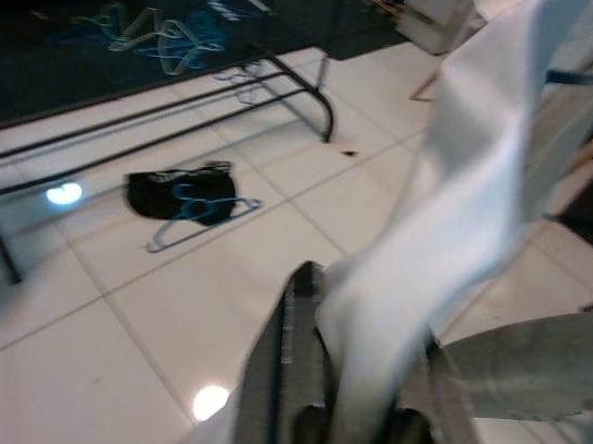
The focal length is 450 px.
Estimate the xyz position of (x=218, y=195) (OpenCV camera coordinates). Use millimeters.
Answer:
(-209, -72, 1193)

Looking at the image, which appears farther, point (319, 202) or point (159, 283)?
point (319, 202)

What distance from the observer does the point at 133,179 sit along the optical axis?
3.750 feet

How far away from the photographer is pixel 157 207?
111.1 centimetres

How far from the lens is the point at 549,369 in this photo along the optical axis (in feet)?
1.347

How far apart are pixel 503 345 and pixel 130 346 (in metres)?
0.715

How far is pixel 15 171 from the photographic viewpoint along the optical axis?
1.075 metres

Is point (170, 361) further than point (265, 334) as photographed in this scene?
Yes

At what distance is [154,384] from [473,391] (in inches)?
24.45

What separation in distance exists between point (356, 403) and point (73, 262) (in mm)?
1040

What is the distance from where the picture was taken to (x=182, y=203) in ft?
3.739

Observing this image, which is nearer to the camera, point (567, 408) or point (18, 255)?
point (567, 408)

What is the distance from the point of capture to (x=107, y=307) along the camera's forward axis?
934 millimetres

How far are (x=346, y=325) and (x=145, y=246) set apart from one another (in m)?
1.039

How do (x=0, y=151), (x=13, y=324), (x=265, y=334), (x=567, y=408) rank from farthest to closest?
1. (x=0, y=151)
2. (x=13, y=324)
3. (x=567, y=408)
4. (x=265, y=334)

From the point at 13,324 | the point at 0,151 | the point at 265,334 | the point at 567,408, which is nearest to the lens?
the point at 265,334

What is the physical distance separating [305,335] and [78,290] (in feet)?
3.264

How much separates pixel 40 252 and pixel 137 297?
9.33 inches

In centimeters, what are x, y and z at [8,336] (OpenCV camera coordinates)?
(-55.8, 22.2, 85.9)

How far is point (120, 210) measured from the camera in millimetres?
1091

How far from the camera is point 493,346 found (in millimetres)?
467

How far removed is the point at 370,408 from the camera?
6.7cm

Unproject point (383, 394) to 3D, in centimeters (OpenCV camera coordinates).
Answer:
(1.3, 2.6, 6.7)
